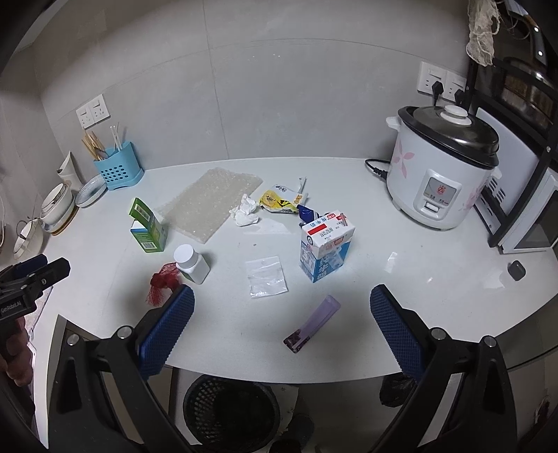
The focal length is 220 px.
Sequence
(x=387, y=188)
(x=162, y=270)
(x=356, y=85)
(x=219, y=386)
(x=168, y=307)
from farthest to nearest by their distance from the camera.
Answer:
(x=219, y=386) → (x=387, y=188) → (x=356, y=85) → (x=162, y=270) → (x=168, y=307)

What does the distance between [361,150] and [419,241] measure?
310 mm

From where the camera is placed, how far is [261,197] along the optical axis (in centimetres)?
47.0

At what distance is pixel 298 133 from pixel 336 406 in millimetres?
1180

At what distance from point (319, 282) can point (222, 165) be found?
43.8 centimetres

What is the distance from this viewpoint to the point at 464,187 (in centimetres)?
27.9

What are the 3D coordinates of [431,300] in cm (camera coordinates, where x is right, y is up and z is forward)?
(27.0, -13.2, 29.8)

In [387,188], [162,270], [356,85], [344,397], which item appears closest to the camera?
[162,270]

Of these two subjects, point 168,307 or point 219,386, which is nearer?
point 168,307

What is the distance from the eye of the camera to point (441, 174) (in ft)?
0.960

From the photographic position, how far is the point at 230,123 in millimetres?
524

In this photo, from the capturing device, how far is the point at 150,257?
40.2cm

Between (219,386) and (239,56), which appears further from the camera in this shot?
(219,386)

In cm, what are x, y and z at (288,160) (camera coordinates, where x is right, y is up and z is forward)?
(2.6, 18.6, 59.1)

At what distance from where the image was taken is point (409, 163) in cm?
34.8

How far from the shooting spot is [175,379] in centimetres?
86.6

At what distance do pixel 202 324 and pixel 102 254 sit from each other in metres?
0.351

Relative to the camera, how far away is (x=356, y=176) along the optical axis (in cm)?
52.9

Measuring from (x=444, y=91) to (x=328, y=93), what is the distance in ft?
1.097

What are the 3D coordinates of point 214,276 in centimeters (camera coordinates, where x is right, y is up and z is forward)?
(-11.6, -8.9, 36.9)

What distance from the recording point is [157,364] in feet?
0.209

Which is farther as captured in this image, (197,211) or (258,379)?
(197,211)

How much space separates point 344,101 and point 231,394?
102.8 cm
